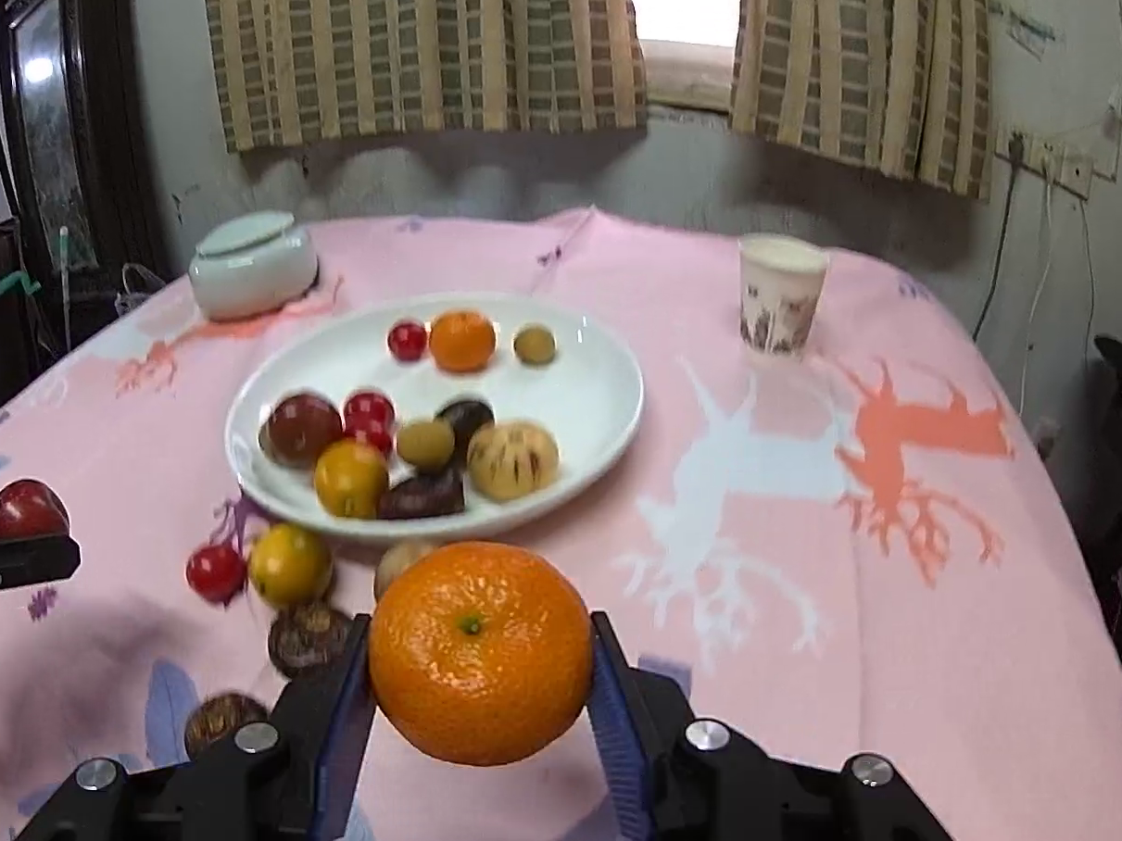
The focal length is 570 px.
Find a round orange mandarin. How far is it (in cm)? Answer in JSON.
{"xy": [481, 651], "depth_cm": 9.8}
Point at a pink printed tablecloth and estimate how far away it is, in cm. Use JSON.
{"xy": [817, 621], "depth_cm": 22.0}
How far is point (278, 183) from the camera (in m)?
1.17
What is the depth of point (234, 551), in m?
0.27
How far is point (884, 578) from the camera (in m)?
0.23
